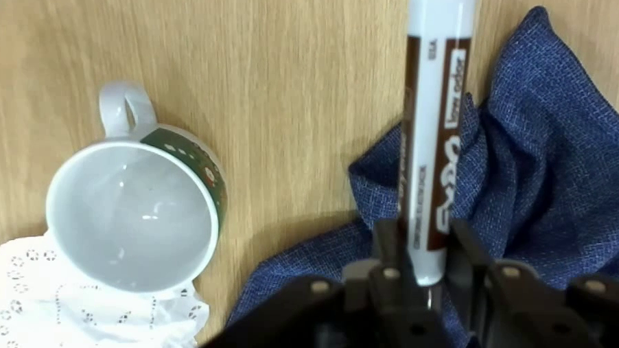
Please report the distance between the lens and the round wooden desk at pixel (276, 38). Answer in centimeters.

39 cm

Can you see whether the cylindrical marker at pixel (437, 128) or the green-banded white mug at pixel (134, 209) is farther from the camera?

The green-banded white mug

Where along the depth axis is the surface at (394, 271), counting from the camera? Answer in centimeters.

13 cm

